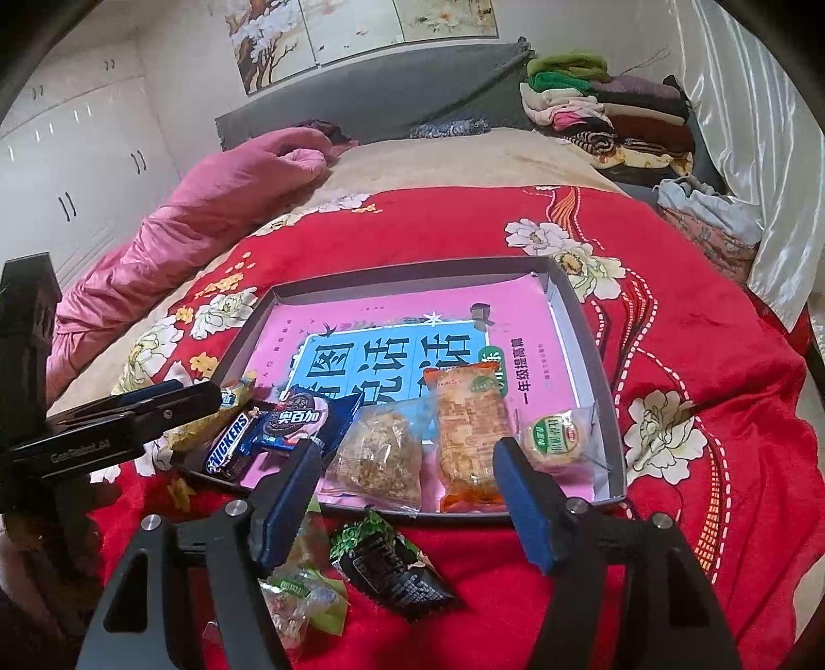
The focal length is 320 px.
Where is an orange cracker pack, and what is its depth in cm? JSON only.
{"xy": [467, 428], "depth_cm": 16.9}
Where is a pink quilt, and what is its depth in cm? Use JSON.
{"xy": [206, 216], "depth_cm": 57.4}
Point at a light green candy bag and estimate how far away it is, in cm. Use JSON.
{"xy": [303, 597], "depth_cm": 11.7}
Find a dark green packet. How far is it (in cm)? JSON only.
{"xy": [392, 562], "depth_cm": 12.4}
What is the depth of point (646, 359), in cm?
17.7
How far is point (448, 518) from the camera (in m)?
0.135
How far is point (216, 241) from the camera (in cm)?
62.1
